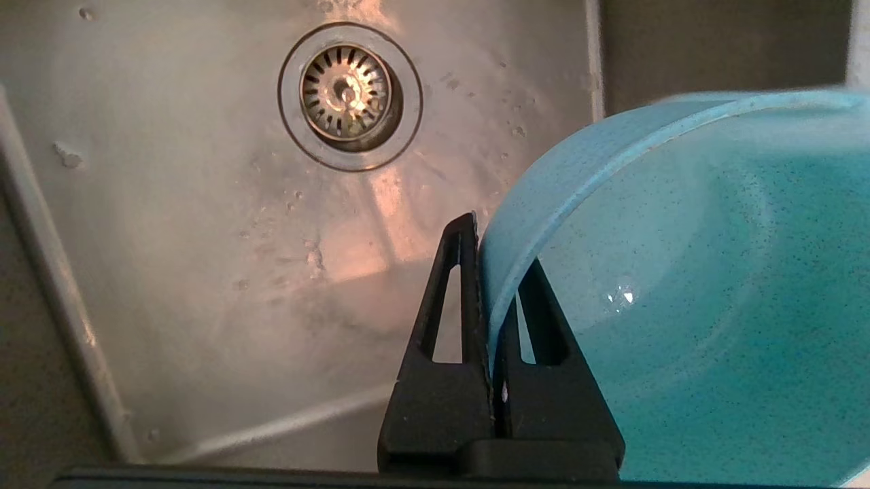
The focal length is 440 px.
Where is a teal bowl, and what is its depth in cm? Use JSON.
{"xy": [687, 214], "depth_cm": 14.7}
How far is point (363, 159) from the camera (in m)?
0.351
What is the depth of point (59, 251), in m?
0.287
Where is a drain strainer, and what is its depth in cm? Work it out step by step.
Location: (349, 70)
Edges: (279, 97), (421, 97)
Size in pixels = 421 - 279 = 142 px
Real size ≈ 10.9 cm
Distance from the camera = focal length × real size / size in pixels = 440 × 10.9 / 142 = 33.8 cm
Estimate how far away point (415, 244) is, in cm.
37.9
